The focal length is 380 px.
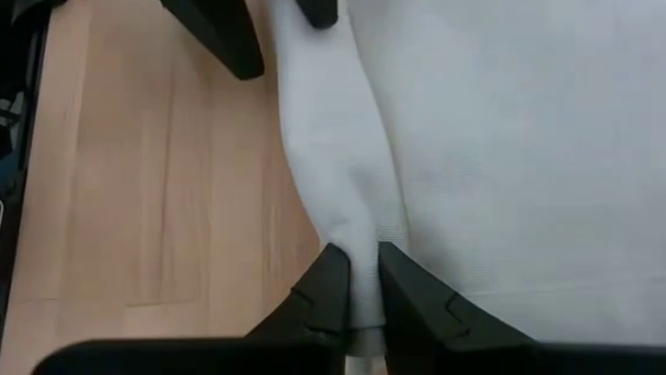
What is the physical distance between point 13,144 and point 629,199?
263 millimetres

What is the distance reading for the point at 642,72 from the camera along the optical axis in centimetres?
8.8

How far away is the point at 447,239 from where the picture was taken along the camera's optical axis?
10.0 cm

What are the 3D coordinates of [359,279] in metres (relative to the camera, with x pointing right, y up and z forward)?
(0.006, -0.023, 0.094)

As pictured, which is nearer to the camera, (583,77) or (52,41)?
(583,77)

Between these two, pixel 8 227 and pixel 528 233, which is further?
pixel 8 227

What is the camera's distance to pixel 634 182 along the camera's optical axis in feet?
0.28

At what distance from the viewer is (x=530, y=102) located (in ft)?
0.32

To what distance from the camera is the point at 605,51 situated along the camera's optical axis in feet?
0.30

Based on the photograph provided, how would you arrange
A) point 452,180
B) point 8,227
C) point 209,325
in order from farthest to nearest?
point 8,227 > point 209,325 > point 452,180

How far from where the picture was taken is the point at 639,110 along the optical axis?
87 mm

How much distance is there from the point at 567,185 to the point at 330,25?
8.2 centimetres

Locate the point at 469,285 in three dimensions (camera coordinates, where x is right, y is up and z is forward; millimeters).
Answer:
(34, -25, 96)

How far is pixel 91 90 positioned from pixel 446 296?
18.3 cm

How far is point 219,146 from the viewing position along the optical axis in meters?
0.14

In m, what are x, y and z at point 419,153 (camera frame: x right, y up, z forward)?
(0.024, 0.009, 0.106)

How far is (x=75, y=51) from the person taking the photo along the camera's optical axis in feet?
0.62

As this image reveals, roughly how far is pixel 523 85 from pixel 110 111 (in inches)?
6.46

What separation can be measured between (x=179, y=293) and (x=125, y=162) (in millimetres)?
63

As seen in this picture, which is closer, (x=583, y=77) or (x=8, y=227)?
(x=583, y=77)

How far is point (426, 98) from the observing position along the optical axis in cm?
10.9

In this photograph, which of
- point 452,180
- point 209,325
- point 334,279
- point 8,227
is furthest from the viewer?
point 8,227

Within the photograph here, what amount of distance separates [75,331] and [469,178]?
166 millimetres
